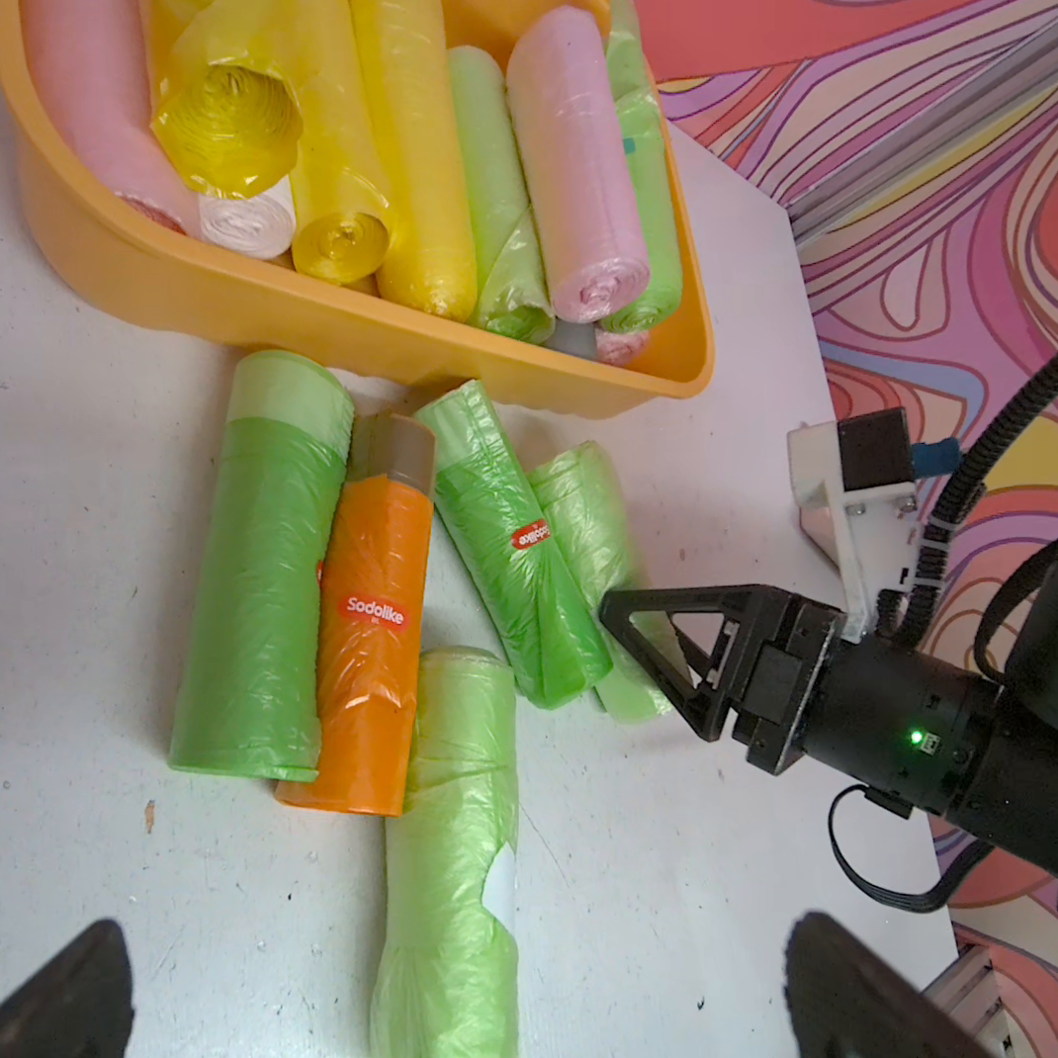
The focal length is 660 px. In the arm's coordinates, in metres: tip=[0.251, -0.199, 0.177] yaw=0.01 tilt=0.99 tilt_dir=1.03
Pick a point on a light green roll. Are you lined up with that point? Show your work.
Light green roll: at (455, 874)
Where the gripper would land if lowered vertically: (138, 882)
Error right in the picture ≈ 0.094 m
Error up in the picture ≈ 0.000 m
Picture right, in the arm's axes = (cos(yaw), sin(yaw)) = (cos(0.01), sin(0.01)) = (1.000, 0.010)
Picture up, in the arm's axes = (-sin(yaw), cos(yaw)) = (-0.010, 1.000)
Move = error right × picture right + error up × picture up = 0.094 × (1.000, 0.010) + 0.000 × (-0.010, 1.000) = (0.094, 0.001) m
Target = tip + move = (0.251, -0.199) + (0.094, 0.001) = (0.345, -0.198) m
Length of the move = √(0.094² + 0.001²) = 0.094 m
Lined up (within 0.02 m)? 0.094 ≥ 0.02, so no
